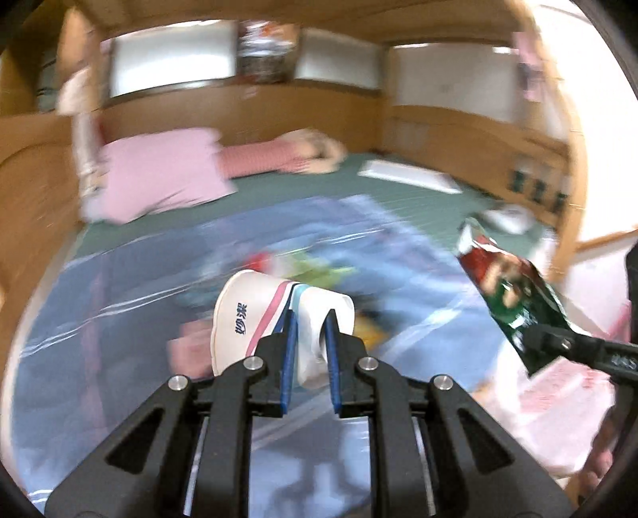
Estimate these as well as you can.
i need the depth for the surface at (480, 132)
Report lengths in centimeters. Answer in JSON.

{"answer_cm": 101.9}

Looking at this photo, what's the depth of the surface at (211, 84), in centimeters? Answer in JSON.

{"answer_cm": 105.6}

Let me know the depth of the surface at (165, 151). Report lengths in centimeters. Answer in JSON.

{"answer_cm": 76.6}

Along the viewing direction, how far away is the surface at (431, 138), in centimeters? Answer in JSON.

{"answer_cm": 135.0}

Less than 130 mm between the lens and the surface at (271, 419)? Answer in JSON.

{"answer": false}

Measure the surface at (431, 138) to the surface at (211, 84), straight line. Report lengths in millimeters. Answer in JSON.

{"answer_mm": 1412}

